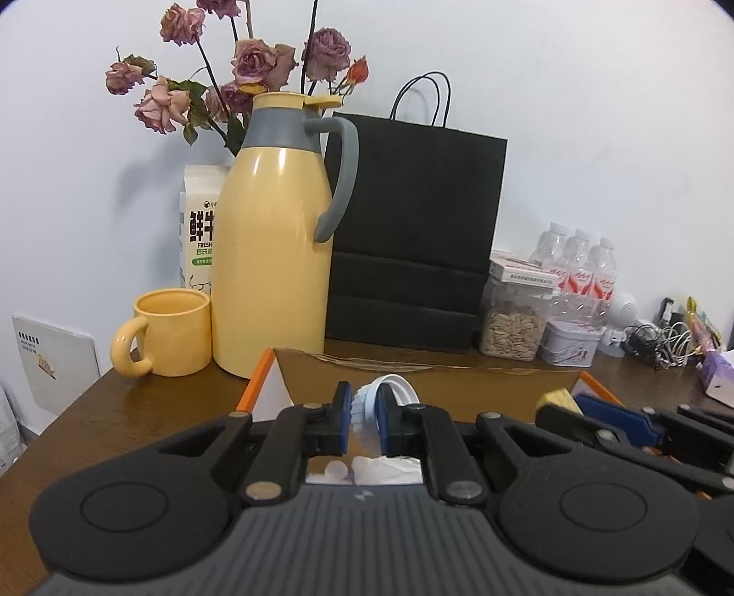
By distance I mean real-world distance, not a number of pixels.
How much distance lies between pixel (x=557, y=94) and pixel (x=289, y=113), point to point?

52.1 centimetres.

Could you tell me how far apart pixel (x=258, y=339) and pixel (x=324, y=235) really are?

13.0 centimetres.

Depth of pixel (x=258, y=339) from the viewer?

35.5 centimetres.

